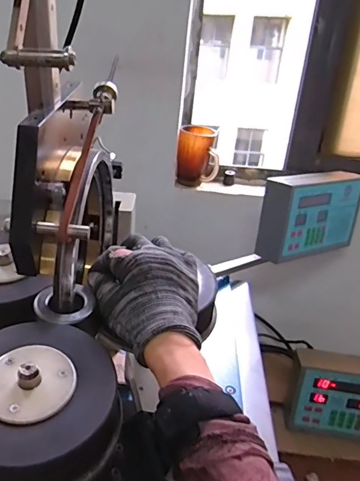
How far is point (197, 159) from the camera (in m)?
0.925
